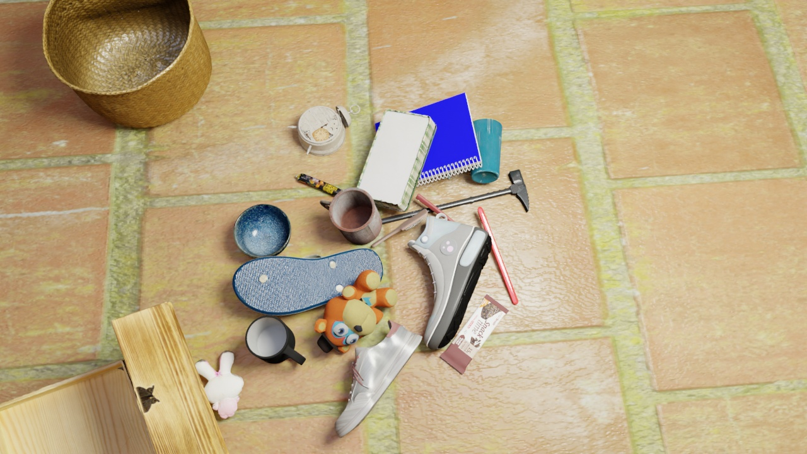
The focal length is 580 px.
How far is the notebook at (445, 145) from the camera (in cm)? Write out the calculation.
Edge pixels: (431, 103), (450, 177)
Real size across the view ≈ 16.1 cm
Size in pixels = √((450 − 431)² + (177 − 103)²) = 76 px
Distance = focal length × real size ÷ size in pixels = 580 × 16.1 ÷ 76 = 122.9 cm
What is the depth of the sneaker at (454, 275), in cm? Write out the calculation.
Edge pixels: (476, 226), (427, 347)
Real size across the view ≈ 25.7 cm
Size in pixels = √((476 − 427)² + (347 − 226)²) = 131 px
Distance = focal length × real size ÷ size in pixels = 580 × 25.7 ÷ 131 = 113.8 cm
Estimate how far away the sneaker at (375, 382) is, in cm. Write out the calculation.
Edge pixels: (411, 332), (337, 433)
Real size across the view ≈ 23.3 cm
Size in pixels = √((411 − 337)² + (433 − 332)²) = 125 px
Distance = focal length × real size ÷ size in pixels = 580 × 23.3 ÷ 125 = 108.1 cm
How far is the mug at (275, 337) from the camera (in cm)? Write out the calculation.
Edge pixels: (250, 324), (304, 362)
Real size across the view ≈ 12.4 cm
Size in pixels = √((304 − 250)² + (362 − 324)²) = 66 px
Distance = focal length × real size ÷ size in pixels = 580 × 12.4 ÷ 66 = 109.0 cm
